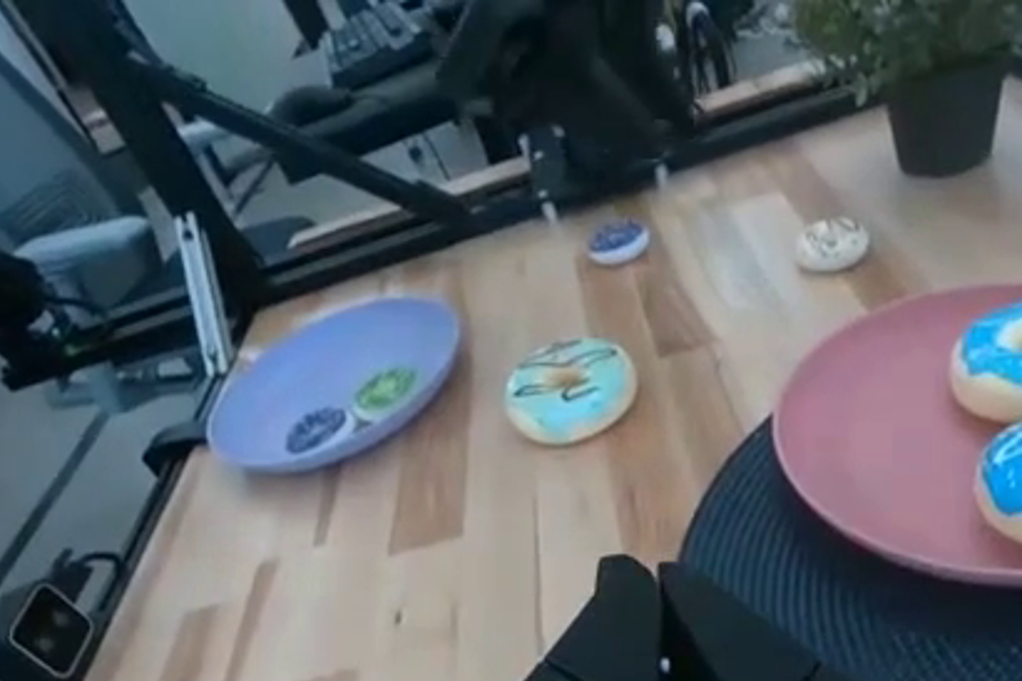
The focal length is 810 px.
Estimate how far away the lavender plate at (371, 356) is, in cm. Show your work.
Real size: about 19.1 cm
Edge pixels: (211, 449), (458, 326)
Size in the image = sqrt((458 - 211)^2 + (449 - 326)^2) = 276 px
Depth = focal length * real size / size in the image = 810 * 19.1 / 276 = 56.1 cm
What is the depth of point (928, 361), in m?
0.417
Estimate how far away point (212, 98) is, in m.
0.675
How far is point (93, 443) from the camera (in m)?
2.586
